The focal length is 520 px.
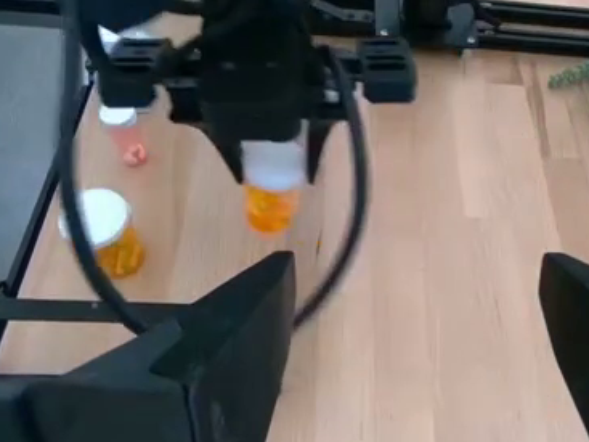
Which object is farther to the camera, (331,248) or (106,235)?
(331,248)

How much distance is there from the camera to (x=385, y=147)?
21.50 inches

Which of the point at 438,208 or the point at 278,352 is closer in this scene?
the point at 278,352

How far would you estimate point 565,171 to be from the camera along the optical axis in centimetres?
52.9

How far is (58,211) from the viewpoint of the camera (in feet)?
1.499

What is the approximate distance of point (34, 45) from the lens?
6.143 ft

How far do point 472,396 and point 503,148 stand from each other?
27.0 centimetres

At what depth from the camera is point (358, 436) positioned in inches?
16.06

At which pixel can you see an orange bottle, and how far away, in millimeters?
(272, 193), 371 millimeters

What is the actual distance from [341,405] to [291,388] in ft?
0.139

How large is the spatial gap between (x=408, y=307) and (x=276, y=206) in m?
0.160

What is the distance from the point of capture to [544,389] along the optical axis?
1.377 feet

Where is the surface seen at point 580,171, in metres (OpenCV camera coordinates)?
(0.315, -0.054, 0.529)

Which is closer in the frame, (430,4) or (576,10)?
(430,4)

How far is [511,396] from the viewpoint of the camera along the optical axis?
418 mm

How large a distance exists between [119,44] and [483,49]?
47.5 cm

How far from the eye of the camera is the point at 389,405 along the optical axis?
41.8 centimetres

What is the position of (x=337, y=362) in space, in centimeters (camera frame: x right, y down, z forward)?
(3.8, 11.7, 43.7)
